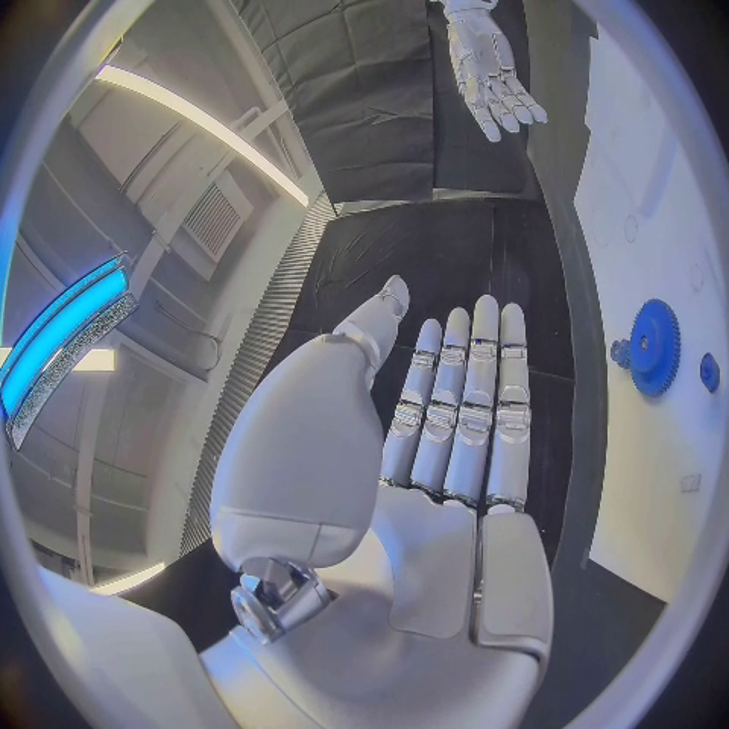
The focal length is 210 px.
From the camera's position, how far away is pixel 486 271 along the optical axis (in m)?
0.77

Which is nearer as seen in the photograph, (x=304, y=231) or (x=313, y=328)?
(x=313, y=328)

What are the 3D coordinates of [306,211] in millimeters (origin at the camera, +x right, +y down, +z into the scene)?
(-599, -1198, 1734)

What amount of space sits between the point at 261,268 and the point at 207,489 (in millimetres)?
1376

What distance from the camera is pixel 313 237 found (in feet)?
4.75

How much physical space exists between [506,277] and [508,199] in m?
0.49

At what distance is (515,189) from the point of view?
0.81 m

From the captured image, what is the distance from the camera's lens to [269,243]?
161.9 centimetres

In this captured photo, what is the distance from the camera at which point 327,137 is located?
3.008 ft

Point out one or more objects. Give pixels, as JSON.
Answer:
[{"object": "gear", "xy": [655, 347]}]

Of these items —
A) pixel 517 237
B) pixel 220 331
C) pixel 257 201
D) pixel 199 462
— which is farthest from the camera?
pixel 257 201

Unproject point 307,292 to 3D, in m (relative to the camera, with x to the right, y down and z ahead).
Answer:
(-0.360, -0.354, 1.168)

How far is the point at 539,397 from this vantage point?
56.7cm

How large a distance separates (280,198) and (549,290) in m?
2.46

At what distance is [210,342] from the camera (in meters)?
1.34

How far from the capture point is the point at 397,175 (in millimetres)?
1010

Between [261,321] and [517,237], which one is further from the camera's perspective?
[261,321]

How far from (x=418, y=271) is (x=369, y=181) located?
2.097 feet
